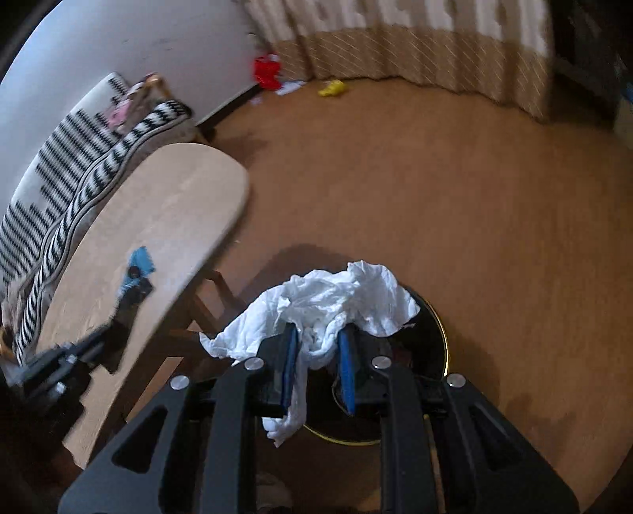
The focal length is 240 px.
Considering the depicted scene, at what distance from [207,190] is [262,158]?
931 millimetres

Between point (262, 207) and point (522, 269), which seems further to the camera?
point (262, 207)

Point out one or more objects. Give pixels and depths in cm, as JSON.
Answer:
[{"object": "bin", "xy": [436, 339], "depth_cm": 28.6}, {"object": "tissue", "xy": [336, 300], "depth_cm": 10.3}]

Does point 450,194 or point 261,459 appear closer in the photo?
point 261,459

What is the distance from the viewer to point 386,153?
84.7cm

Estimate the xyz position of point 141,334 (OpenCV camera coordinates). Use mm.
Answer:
(-171, 73, 181)

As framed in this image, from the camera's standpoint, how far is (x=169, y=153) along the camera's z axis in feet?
1.30

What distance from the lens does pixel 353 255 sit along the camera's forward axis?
0.67 metres

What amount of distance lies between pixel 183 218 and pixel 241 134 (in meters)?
1.36

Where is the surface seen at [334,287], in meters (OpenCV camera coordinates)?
(0.007, 0.012, 0.105)

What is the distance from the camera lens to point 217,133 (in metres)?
1.51

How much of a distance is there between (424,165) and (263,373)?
2.884ft

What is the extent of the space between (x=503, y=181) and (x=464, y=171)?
0.15 metres

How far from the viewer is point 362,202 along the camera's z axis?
2.487ft

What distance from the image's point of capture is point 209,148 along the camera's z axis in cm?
32.6

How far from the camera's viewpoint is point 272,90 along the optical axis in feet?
5.46

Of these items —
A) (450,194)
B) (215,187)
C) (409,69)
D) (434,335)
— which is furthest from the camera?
(409,69)

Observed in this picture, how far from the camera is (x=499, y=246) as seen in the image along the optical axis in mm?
539
